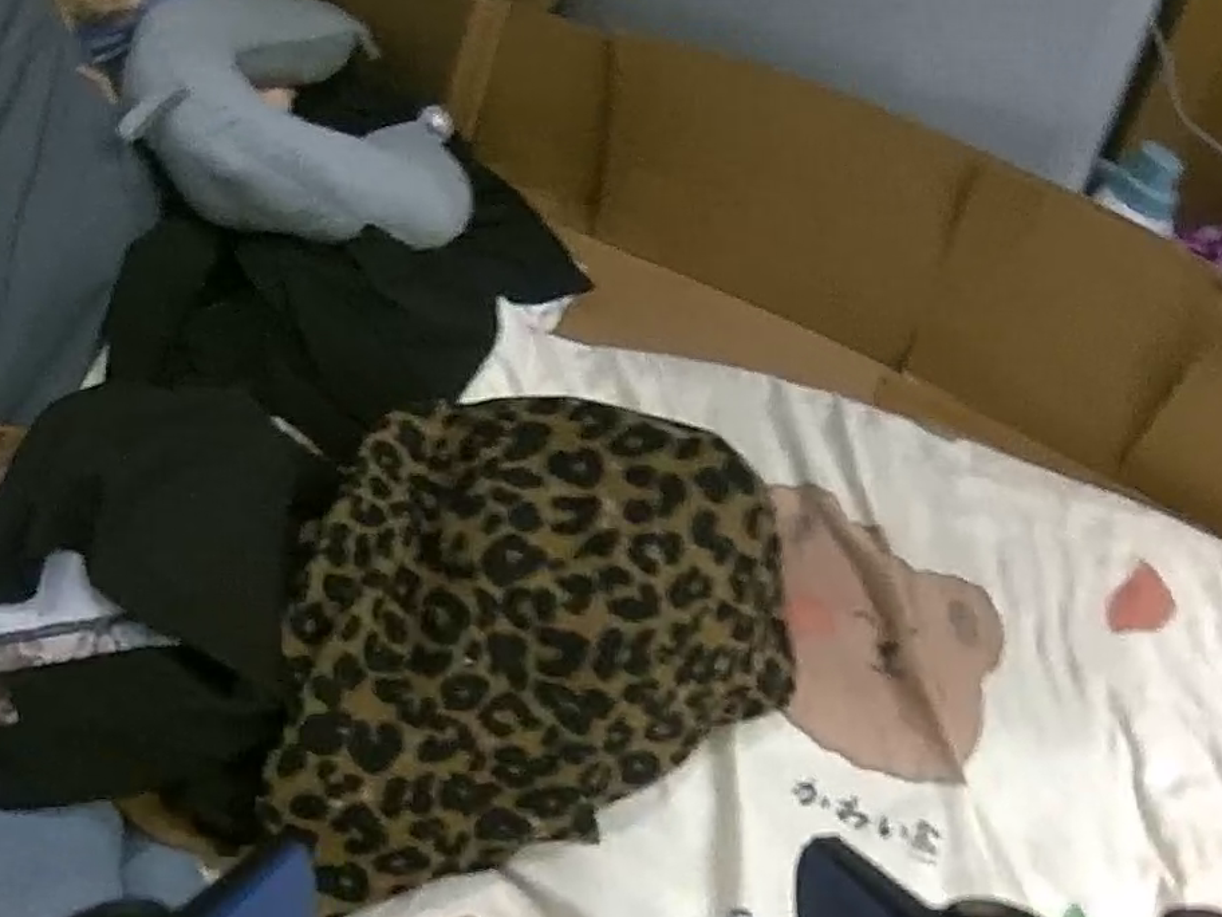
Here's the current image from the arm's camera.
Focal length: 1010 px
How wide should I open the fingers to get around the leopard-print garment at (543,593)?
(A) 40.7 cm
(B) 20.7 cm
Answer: (B)
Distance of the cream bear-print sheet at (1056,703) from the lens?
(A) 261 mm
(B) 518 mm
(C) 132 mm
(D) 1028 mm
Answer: (B)
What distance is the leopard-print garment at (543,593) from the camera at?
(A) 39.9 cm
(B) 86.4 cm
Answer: (A)
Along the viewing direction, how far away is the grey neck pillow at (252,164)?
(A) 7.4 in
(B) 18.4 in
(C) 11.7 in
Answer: (B)
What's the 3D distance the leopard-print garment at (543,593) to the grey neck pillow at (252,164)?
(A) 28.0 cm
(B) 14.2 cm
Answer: (A)
